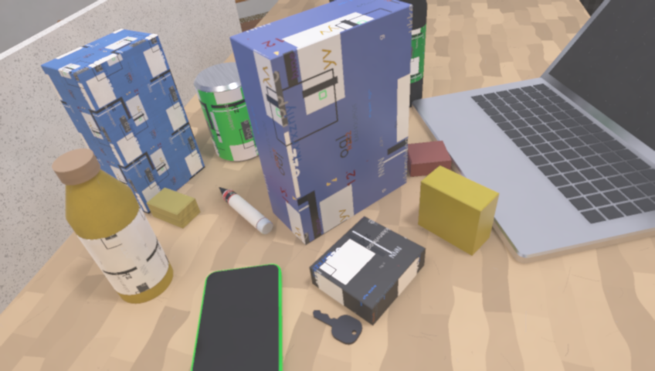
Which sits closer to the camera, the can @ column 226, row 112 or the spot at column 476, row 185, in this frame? the spot at column 476, row 185
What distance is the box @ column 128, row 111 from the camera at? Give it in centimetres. 43.8 centimeters
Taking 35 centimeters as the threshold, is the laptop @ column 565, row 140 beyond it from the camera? yes
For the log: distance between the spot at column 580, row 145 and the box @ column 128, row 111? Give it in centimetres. 51.1 centimeters
